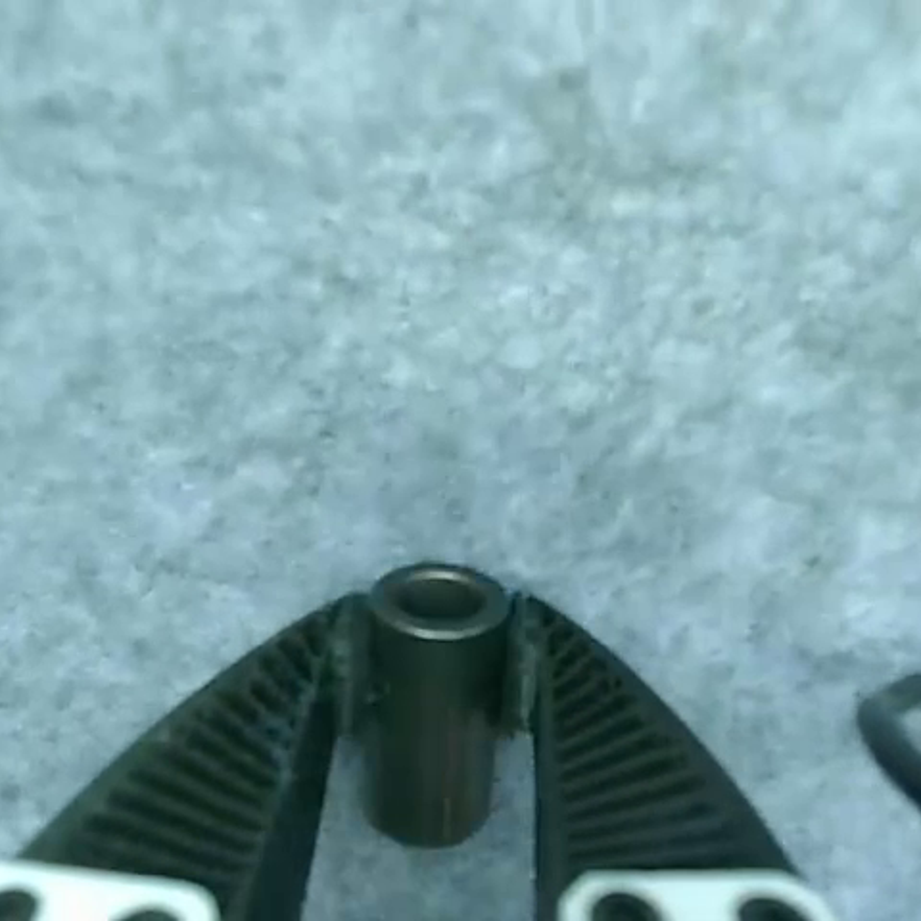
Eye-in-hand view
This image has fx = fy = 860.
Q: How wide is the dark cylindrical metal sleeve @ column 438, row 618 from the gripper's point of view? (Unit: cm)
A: 1.7 centimetres.
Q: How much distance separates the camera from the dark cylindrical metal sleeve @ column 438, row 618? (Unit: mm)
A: 115 millimetres.
